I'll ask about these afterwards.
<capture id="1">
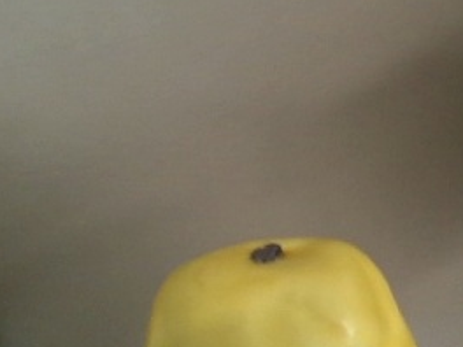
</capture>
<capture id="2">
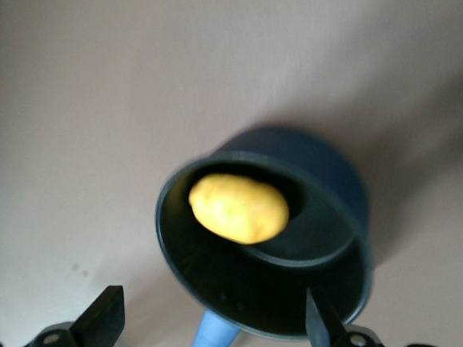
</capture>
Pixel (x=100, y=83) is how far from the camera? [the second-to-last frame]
30.1 centimeters

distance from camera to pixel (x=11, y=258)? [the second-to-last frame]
35.0 centimeters

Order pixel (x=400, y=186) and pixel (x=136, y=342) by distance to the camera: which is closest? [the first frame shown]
Pixel (x=400, y=186)

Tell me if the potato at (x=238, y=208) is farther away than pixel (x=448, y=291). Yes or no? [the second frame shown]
No

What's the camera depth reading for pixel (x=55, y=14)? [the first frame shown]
29.1 centimeters

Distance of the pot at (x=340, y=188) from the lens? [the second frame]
20.1 centimeters

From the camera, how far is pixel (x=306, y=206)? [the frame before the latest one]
31.0 centimeters

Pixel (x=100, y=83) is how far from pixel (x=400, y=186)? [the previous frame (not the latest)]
13.8 centimeters

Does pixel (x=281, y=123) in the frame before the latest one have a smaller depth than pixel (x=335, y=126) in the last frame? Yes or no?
No

